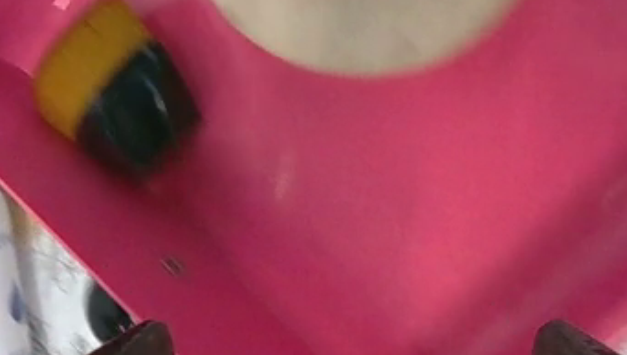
**Identify the one closer to the camera: point 567,291 or point 219,211.**
point 567,291

**How much distance separates the camera from point 283,41?**
19.3 cm

**distance from camera to point 356,200?**
20.5 cm

